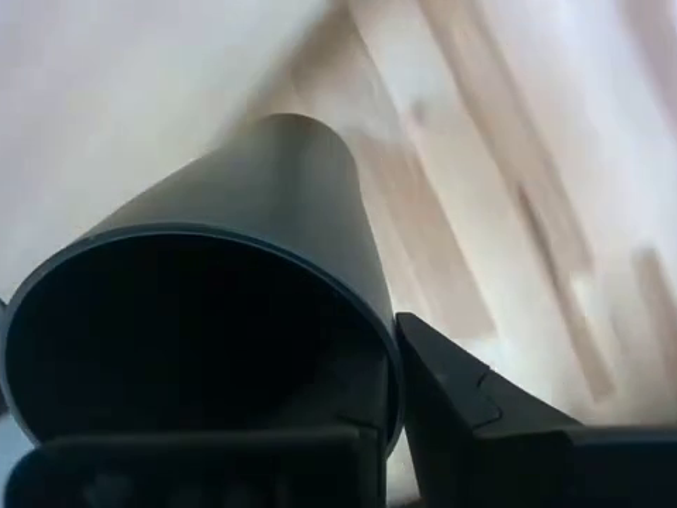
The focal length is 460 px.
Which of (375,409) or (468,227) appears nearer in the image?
(375,409)

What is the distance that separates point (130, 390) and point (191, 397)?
16 millimetres

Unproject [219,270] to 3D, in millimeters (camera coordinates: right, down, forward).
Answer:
(-42, 6, 163)

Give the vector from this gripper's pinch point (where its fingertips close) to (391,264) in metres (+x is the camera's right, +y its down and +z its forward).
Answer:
(0.014, -0.012, 0.147)

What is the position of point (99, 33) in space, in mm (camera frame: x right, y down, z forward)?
(-111, -103, 218)

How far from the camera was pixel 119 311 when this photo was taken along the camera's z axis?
0.405ft

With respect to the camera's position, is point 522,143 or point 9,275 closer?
point 522,143

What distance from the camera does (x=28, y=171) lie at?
0.240 meters

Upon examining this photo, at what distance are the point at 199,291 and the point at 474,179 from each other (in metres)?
0.152

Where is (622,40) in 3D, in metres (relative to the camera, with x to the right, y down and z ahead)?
(0.134, -0.101, 0.208)

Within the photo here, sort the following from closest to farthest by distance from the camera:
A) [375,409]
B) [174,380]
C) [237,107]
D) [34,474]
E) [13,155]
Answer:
1. [34,474]
2. [375,409]
3. [174,380]
4. [237,107]
5. [13,155]

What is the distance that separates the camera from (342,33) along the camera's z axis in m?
0.234

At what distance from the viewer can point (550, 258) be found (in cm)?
23.6

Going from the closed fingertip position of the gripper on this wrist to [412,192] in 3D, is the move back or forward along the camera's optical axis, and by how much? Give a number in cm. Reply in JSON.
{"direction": "forward", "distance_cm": 13.6}

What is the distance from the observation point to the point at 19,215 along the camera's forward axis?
247 millimetres

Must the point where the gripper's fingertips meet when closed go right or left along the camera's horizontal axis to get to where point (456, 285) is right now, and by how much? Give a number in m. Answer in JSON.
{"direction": "right", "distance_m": 0.049}

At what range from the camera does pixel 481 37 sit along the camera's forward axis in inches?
8.74

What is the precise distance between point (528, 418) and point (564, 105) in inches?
8.05

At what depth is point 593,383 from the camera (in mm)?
245

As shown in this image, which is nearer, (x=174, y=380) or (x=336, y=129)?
(x=174, y=380)

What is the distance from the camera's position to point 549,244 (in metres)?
0.235

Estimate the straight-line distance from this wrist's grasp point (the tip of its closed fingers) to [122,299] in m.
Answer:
0.075

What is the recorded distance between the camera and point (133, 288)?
0.129m

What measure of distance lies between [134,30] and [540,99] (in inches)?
7.70

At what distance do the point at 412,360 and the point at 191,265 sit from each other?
0.092 m

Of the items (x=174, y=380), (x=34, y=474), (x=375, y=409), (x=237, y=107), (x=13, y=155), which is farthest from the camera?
(x=13, y=155)

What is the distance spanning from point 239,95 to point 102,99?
7.0cm
